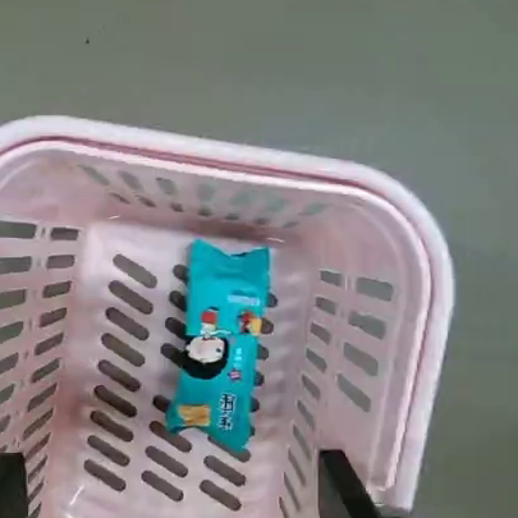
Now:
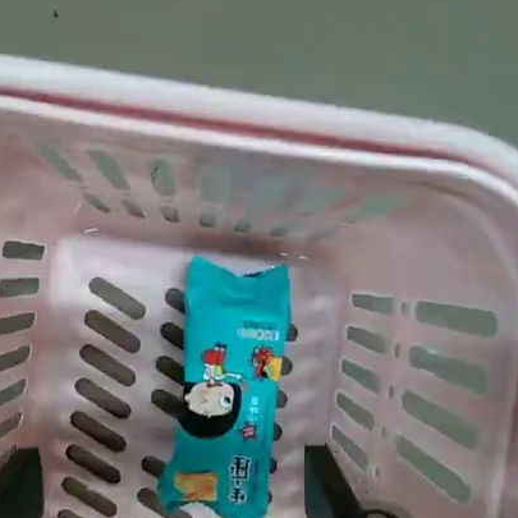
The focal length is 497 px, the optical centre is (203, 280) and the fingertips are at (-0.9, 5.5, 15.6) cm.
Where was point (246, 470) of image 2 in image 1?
[232, 404]
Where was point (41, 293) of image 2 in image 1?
[76, 266]
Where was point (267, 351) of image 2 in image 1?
[250, 313]
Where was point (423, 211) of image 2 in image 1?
[347, 215]
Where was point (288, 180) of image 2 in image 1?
[254, 193]
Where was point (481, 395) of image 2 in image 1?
[382, 341]
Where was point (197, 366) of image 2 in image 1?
[196, 324]
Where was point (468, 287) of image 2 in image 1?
[380, 267]
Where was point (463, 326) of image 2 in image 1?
[377, 295]
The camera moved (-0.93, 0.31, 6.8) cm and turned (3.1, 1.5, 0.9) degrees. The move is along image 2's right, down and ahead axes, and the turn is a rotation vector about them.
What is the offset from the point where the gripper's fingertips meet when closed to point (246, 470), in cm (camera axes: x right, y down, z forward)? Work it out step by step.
Match in image 1: (232, 404)
Lens distortion: small
Corrected for the turn = (232, 404) rotated by (-3.1, -1.5, -0.9) degrees = (221, 432)
Shift in y = 432 - 470 = -38 px
Pixels from centre = 432 - 280 = 152 px
Depth = (focal length * move down - pixels from centre * move ahead) / shift = (497 * 0.31 - 152 * 6.8) / (-38) = (154.07 - 1033.6) / (-38) = -879.53 / (-38) = 23.1 cm
Right of the camera = (x - centre x) * depth / focal length = (246 - 203) * 23.1 / 497 = 2.0 cm
Down from the camera = (y - centre y) * depth / focal length = (470 - 280) * 23.1 / 497 = 8.8 cm
Offset = (right, down, depth) - fingertips = (2.0, 8.8, 23.1) - (-0.9, 5.5, 15.6) = (2.9, 3.3, 7.5) cm
If I closed now, would that point be between the fingertips? no
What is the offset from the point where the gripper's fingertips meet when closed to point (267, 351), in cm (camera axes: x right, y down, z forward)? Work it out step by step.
Match in image 1: (250, 313)
Lens distortion: small
Corrected for the turn = (250, 313) rotated by (-3.1, -1.5, -0.9) degrees = (238, 339)
Shift in x = 238 - 267 = -29 px
Pixels from centre = 238 - 203 = 35 px
Depth = (focal length * move right - pixels from centre * move ahead) / shift = (497 * (-0.93) - 35 * 6.8) / (-29) = (-462.21 - 238) / (-29) = -700.21 / (-29) = 24.1 cm
Right of the camera = (x - centre x) * depth / focal length = (267 - 203) * 24.1 / 497 = 3.1 cm
Down from the camera = (y - centre y) * depth / focal length = (351 - 280) * 24.1 / 497 = 3.4 cm
Offset = (right, down, depth) - fingertips = (3.1, 3.4, 24.1) - (-0.9, 5.5, 15.6) = (4.0, -2.1, 8.5) cm
If I closed now, would that point be between the fingertips? no
